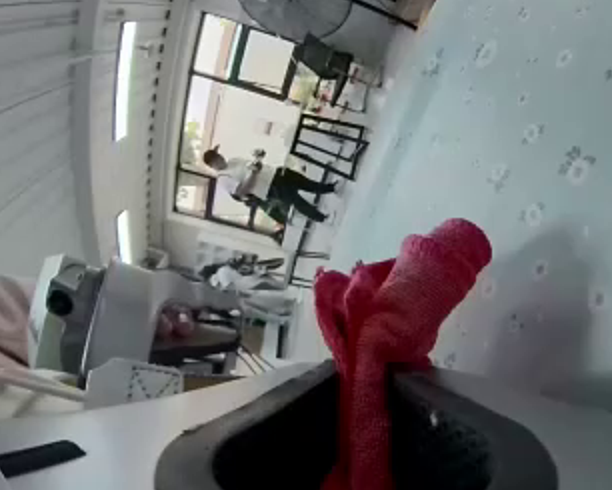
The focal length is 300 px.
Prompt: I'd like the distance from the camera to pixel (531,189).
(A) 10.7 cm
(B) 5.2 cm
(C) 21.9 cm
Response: A

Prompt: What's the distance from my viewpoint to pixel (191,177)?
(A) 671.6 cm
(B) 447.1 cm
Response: B

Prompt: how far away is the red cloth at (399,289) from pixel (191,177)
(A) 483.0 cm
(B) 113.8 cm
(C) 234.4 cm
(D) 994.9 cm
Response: A

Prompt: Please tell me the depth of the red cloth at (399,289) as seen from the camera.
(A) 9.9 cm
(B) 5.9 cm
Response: A

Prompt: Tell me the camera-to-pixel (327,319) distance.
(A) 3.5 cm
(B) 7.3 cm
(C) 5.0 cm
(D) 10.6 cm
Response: D

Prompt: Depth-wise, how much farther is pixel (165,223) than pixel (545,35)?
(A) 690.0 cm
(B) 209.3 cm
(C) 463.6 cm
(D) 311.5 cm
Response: C

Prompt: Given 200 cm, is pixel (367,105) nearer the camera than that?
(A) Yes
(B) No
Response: B

